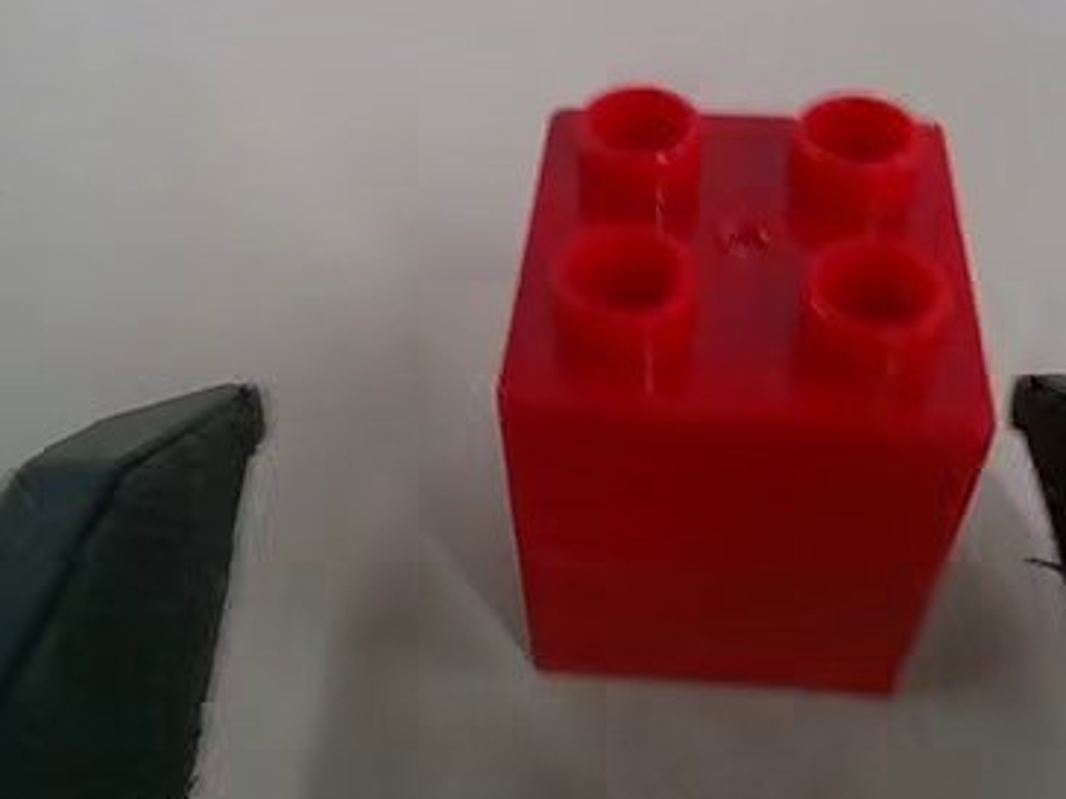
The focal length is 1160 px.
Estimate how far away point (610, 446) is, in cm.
8.1
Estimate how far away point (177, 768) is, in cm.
7.7
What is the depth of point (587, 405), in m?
0.079
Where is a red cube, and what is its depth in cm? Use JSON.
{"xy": [745, 387], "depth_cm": 7.9}
